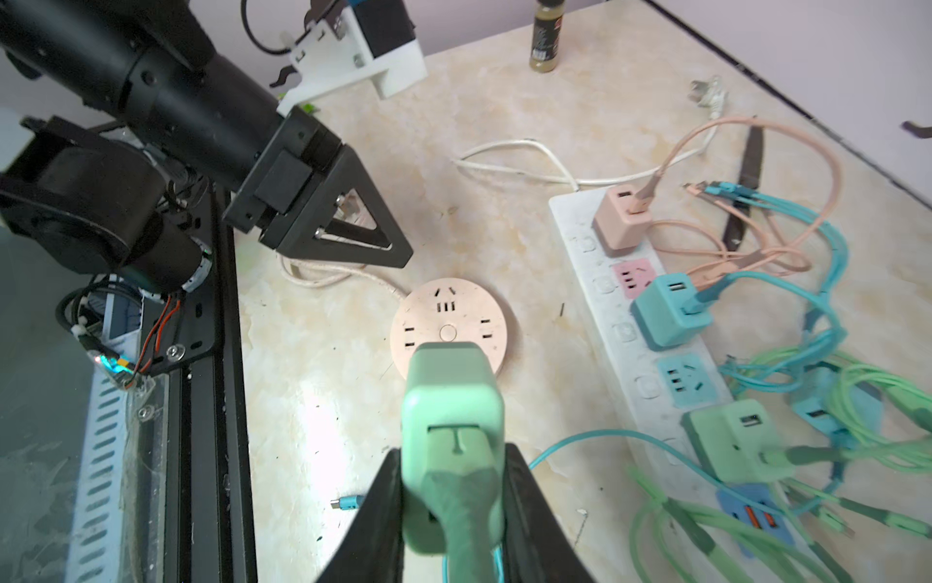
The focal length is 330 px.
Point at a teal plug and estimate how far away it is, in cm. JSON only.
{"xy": [668, 326], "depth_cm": 23.4}
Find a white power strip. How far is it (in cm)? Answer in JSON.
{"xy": [645, 405], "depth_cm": 24.4}
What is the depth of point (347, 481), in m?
0.260
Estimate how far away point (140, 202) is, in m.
0.257
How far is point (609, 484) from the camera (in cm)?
24.9
